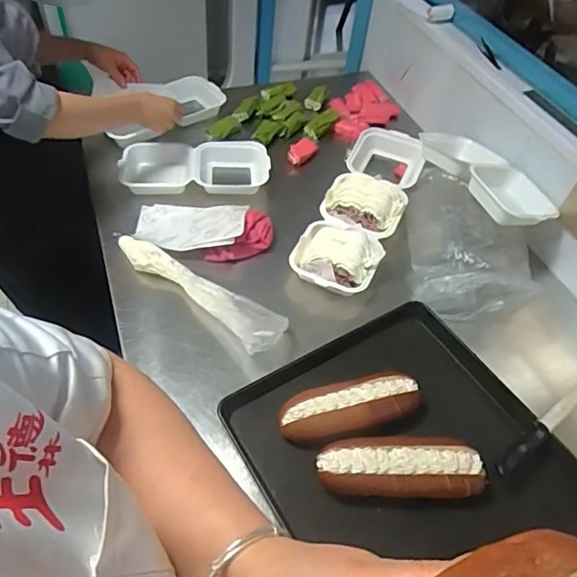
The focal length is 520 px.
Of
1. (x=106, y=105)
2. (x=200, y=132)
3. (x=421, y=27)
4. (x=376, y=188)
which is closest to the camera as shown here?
(x=106, y=105)

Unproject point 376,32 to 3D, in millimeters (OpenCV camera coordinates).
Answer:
(207, -607, 1213)

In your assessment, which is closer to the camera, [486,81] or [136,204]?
[136,204]

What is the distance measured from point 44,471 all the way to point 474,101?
3.925ft

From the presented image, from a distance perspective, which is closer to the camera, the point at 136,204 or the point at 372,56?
the point at 136,204

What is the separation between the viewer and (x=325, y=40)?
2.335 meters

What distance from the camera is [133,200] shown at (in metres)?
0.978

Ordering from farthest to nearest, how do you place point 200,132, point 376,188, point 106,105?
point 200,132, point 376,188, point 106,105

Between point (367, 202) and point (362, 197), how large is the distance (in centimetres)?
1.1

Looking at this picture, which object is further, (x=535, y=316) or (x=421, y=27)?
(x=421, y=27)

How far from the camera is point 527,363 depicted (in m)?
0.979

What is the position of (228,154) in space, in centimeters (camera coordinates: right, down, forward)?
(-11.7, -26.1, 99.3)

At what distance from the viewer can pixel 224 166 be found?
1011 millimetres

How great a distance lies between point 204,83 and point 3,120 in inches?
17.47

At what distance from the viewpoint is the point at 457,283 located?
834 millimetres

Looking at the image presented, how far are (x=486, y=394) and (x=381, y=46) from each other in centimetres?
87.2

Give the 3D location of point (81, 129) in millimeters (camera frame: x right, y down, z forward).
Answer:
(-301, -231, 735)

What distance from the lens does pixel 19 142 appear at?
742 millimetres

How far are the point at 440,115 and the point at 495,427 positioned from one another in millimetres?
752

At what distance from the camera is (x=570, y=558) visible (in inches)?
8.31

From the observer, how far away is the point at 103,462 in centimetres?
27.0

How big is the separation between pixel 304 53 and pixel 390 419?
1605 mm

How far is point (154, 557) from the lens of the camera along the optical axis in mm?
286
